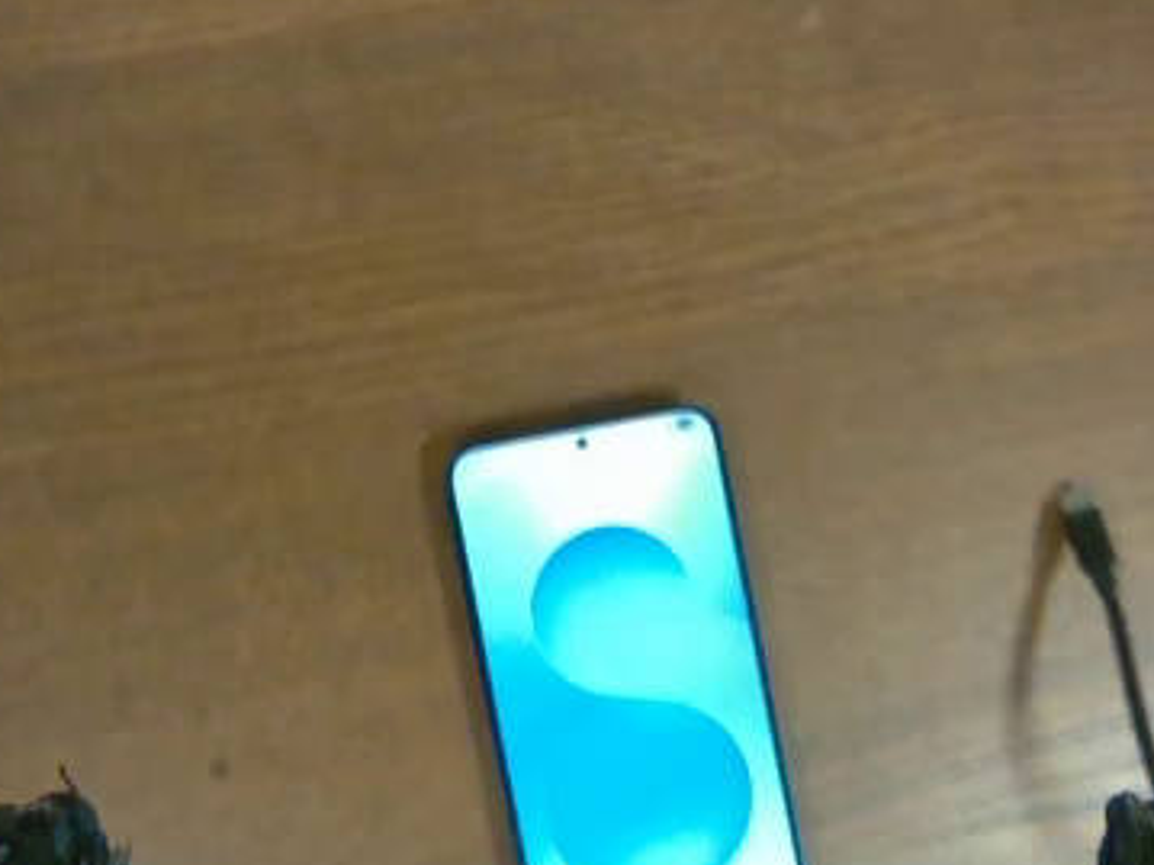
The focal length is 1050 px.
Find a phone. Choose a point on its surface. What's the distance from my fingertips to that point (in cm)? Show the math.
Where the fingertips would meet: pixel (611, 861), depth ≈ 9.5 cm
Phone: pixel (596, 503), depth ≈ 28.2 cm
Forward = object depth - fingertip depth = 28.2 - 9.5 = 18.7 cm
Right of the fingertips ≈ -0.6 cm
Down from the fingertips ≈ -3.1 cm
Total distance = √(forward² + right² + down²) = √(18.7² + (-0.6)² + (-3.1)²) = 19.0 cm
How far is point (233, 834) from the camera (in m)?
0.275
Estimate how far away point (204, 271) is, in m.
0.281
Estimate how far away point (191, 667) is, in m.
0.275
